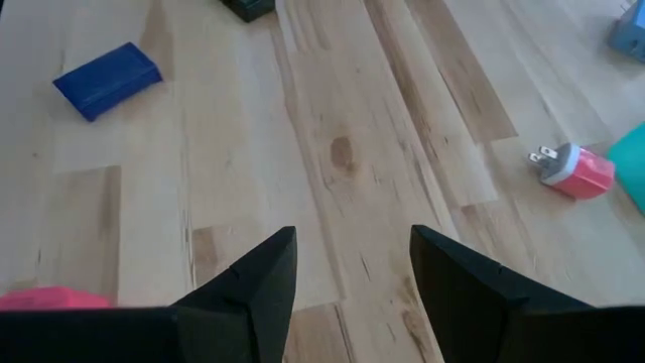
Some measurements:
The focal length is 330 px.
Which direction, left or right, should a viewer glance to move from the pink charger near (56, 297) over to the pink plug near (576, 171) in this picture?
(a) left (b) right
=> b
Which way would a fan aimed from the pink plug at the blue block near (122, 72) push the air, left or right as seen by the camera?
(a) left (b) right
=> a
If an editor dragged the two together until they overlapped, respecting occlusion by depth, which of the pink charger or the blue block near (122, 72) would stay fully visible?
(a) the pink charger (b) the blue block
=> a
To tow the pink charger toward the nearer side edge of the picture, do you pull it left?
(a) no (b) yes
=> b
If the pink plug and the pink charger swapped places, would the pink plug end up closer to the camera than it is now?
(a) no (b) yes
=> b
